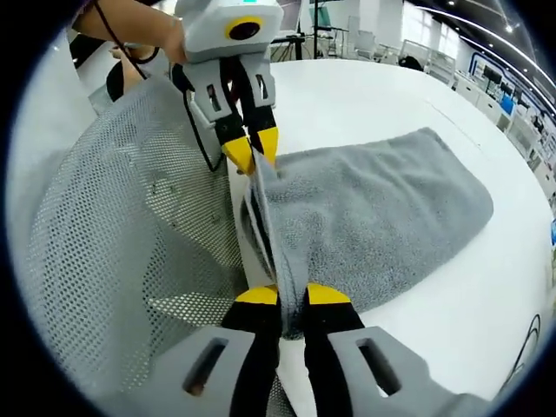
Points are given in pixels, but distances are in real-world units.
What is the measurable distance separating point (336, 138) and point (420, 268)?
21.2cm

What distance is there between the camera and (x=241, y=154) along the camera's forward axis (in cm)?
15.6

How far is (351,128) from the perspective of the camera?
0.917ft

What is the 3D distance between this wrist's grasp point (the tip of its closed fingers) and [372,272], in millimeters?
58

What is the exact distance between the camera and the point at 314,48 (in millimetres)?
1429

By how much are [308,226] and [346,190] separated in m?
0.060

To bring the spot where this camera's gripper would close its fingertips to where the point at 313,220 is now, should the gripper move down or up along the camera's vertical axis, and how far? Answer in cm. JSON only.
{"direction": "up", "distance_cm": 4.0}

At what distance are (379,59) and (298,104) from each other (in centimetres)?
355.6

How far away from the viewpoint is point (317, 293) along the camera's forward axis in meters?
0.092

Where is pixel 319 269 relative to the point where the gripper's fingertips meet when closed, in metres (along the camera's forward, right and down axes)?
(0.003, 0.012, -0.005)

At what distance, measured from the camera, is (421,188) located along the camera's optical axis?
0.587ft

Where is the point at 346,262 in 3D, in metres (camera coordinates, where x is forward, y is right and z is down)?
(0.136, 0.047, 0.048)

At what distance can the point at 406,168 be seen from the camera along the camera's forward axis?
20.0cm

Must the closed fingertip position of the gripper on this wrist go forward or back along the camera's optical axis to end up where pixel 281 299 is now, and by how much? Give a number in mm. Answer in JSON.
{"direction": "back", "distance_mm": 39}

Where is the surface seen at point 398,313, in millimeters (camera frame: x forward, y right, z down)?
(124, 102, 103)

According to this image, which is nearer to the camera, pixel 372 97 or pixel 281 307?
pixel 281 307

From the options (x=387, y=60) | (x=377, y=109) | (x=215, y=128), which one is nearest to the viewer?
(x=215, y=128)

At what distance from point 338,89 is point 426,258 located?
42.5 centimetres

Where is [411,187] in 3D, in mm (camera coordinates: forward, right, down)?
(182, 146, -18)

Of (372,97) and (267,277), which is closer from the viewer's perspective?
(267,277)

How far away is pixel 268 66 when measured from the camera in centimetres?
14.4

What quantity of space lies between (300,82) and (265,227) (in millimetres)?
450

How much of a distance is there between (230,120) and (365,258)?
0.165 meters

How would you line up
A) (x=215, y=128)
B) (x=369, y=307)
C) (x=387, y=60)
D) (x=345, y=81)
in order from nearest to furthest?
(x=369, y=307) → (x=215, y=128) → (x=345, y=81) → (x=387, y=60)

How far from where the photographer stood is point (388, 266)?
133 millimetres

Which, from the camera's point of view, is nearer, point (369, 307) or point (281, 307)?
point (281, 307)

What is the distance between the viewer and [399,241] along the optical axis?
145 mm
